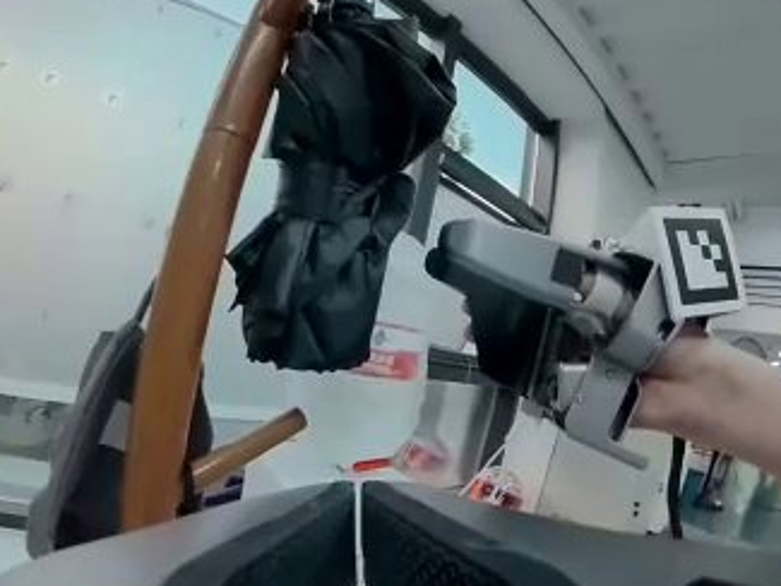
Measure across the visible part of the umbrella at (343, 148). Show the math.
True span ~ 7.7 cm
Edge pixels: (273, 125), (408, 170)
Span in the image = sqrt((408 - 273)**2 + (170 - 125)**2) = 142 px
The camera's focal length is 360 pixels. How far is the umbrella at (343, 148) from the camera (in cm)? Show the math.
Distance = focal length * true span / span in the image = 360 * 7.7 / 142 = 19.5 cm
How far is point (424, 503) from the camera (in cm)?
9.1
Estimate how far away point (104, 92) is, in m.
0.793
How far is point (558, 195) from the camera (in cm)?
177.3
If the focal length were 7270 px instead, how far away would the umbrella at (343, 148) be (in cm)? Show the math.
Distance = focal length * true span / span in the image = 7270 * 7.7 / 142 = 394.2 cm
